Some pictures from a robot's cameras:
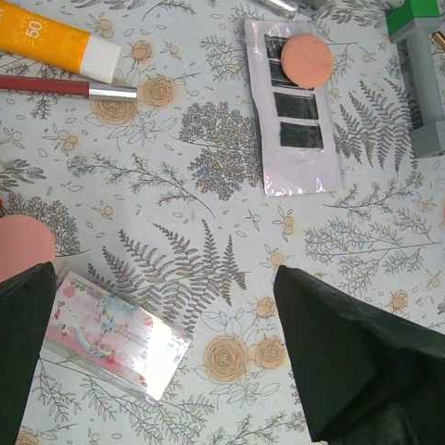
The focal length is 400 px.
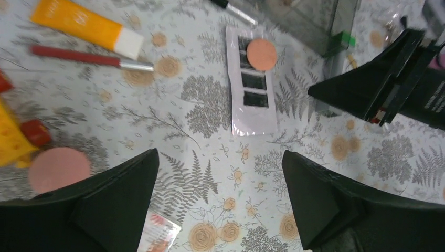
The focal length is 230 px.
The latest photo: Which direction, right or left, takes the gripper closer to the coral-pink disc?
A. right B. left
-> B
